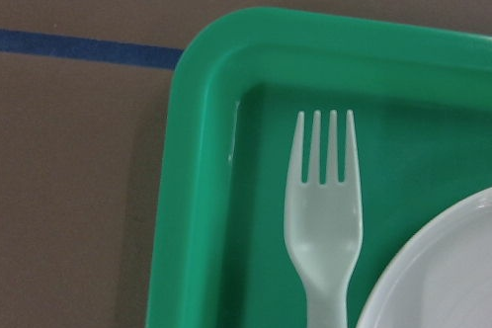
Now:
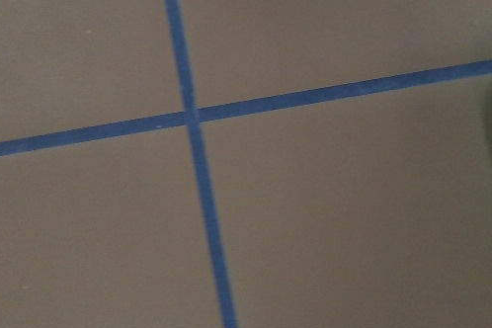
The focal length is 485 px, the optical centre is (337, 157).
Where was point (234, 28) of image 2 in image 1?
out of view
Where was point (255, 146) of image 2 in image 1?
out of view
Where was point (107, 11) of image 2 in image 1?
out of view
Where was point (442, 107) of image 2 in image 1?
[24, 92]
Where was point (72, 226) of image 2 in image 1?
out of view
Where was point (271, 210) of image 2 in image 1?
out of view
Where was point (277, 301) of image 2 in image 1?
out of view
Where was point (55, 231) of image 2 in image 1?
out of view
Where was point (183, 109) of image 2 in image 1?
out of view
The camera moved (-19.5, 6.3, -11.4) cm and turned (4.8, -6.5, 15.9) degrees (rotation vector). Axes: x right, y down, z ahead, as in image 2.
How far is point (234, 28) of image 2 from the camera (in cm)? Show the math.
In image 1: out of view, so can't triangulate
Depth by eye ≈ 37.0 cm
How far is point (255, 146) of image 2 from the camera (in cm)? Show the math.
In image 1: out of view, so can't triangulate
Depth by eye ≈ 36.1 cm
